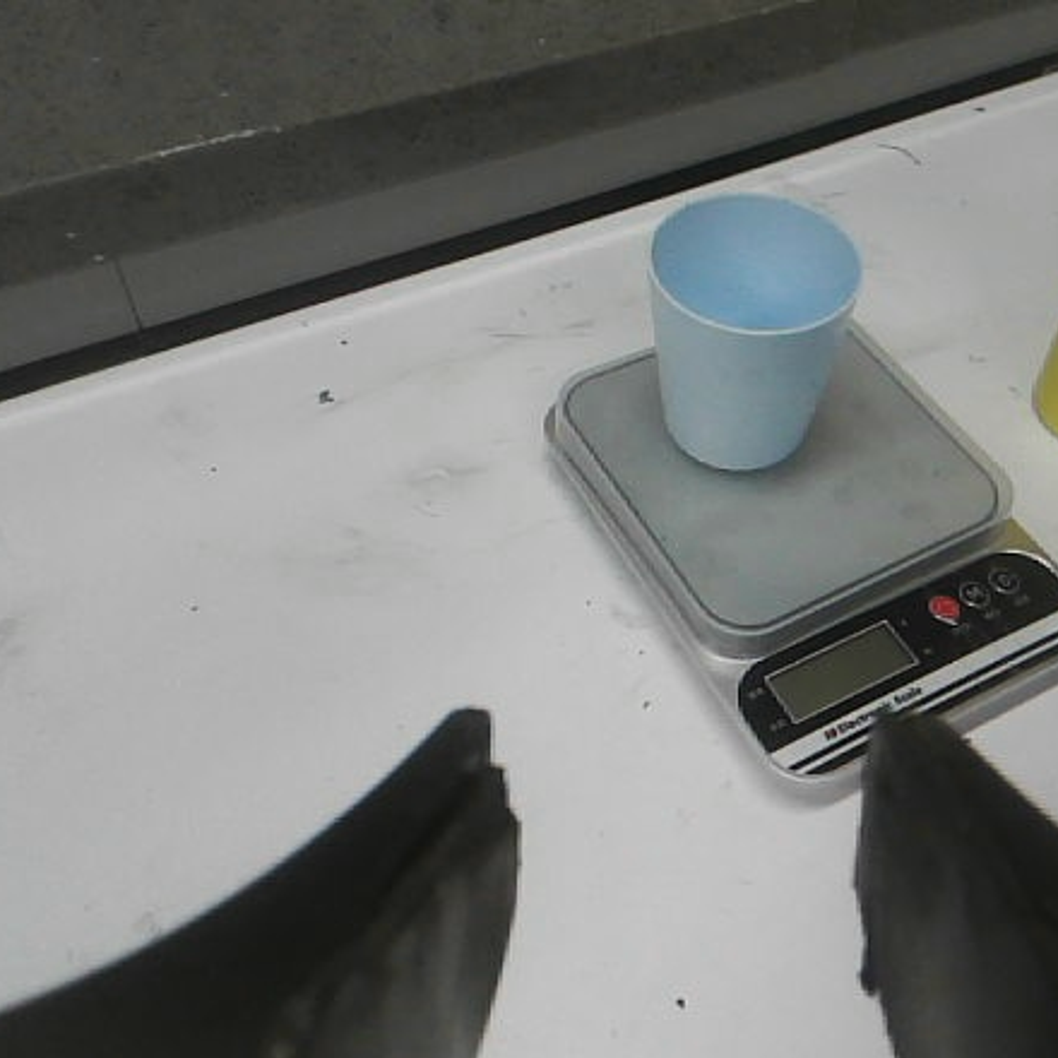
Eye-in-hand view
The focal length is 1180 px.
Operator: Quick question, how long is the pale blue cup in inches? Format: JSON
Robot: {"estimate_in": 3.9}
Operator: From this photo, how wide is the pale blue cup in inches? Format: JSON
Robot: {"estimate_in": 2.5}
